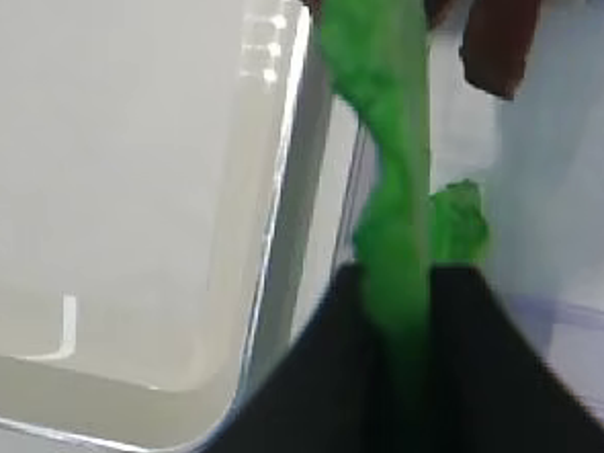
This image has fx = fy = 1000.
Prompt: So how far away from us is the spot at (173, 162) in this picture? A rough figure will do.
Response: 32 centimeters

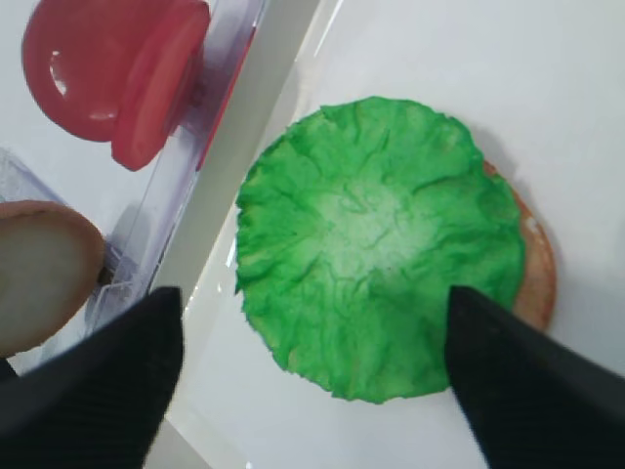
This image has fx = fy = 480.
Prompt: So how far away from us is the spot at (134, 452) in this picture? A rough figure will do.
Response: 9 centimeters

